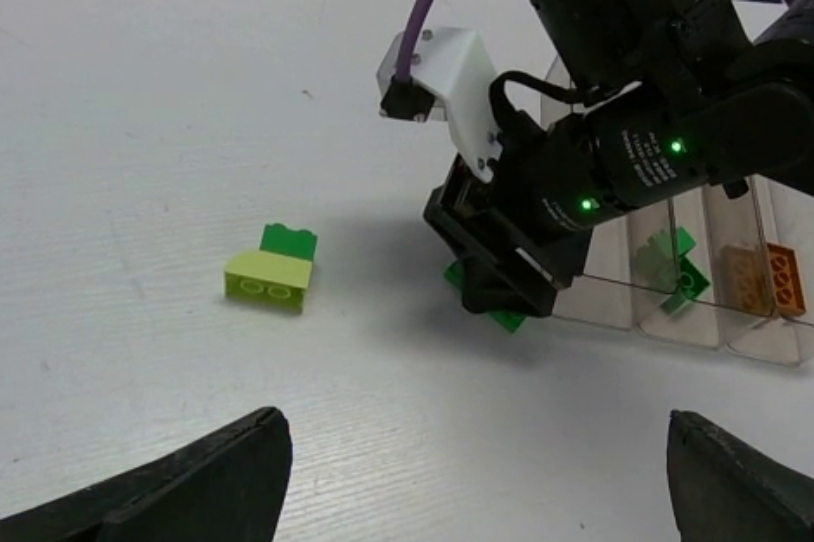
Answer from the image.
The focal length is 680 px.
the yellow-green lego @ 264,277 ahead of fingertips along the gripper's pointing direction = 199 millimeters
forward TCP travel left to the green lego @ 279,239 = 227 millimeters
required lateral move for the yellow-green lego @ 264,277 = left
